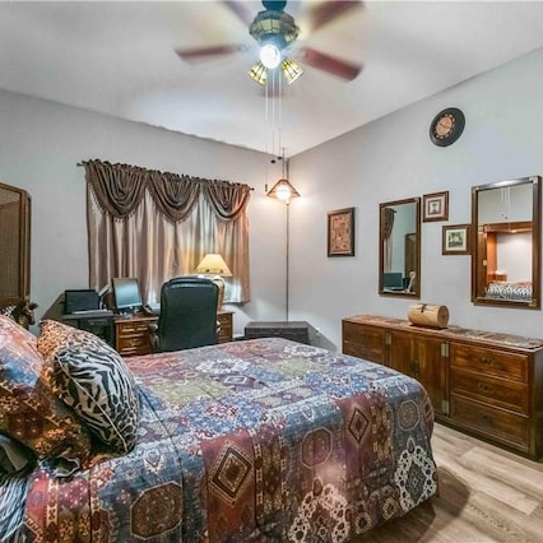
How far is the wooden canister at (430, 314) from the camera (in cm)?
322.6
